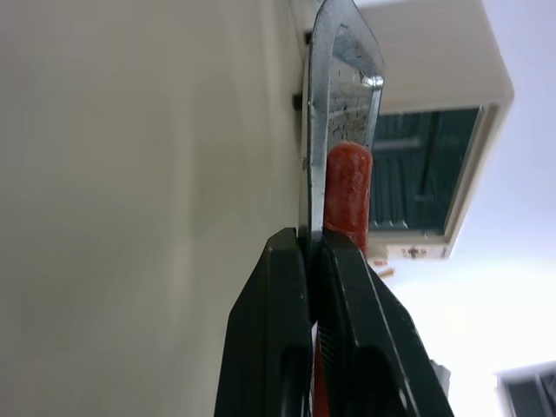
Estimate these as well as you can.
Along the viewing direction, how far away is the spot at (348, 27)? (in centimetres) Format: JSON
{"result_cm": 10}

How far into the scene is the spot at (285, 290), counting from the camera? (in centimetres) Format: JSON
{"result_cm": 6}

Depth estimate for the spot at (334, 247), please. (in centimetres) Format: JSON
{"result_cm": 7}

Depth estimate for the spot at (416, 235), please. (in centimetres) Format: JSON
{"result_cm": 53}

